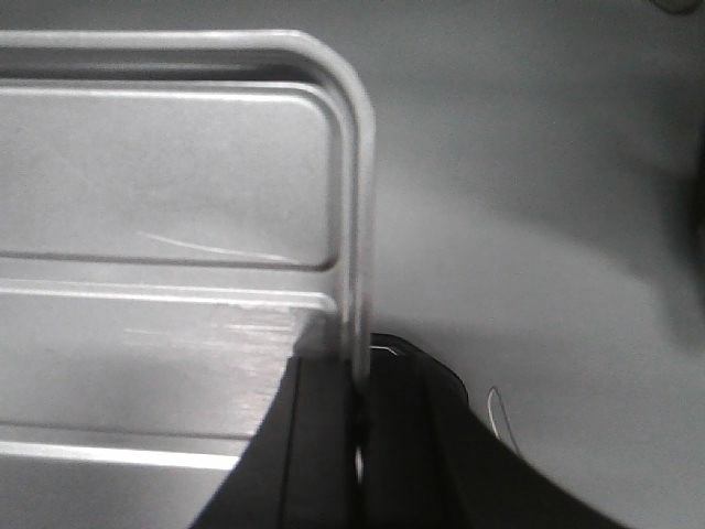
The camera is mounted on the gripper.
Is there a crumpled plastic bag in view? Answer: no
